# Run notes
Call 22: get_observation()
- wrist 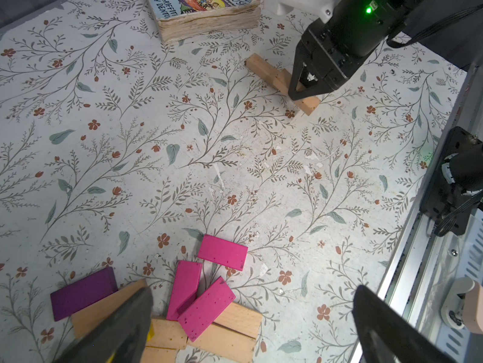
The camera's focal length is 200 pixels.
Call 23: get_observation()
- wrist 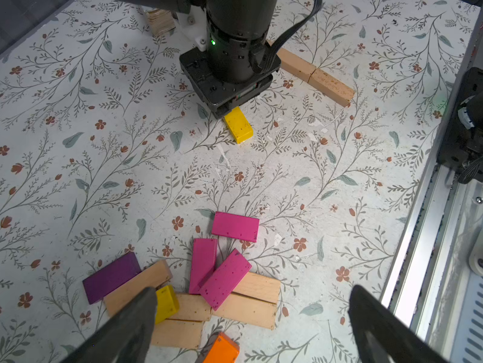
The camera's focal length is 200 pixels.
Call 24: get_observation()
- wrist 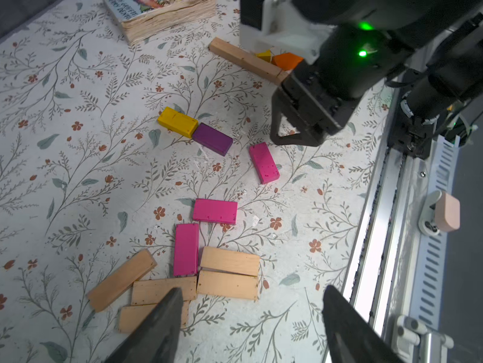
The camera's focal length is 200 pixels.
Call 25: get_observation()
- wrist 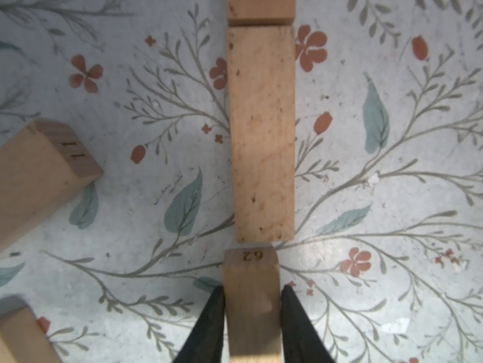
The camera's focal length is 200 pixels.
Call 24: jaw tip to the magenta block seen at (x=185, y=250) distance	18.8 centimetres
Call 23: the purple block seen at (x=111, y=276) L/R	left
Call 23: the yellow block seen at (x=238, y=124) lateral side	left
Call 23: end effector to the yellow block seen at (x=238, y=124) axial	24.8 centimetres
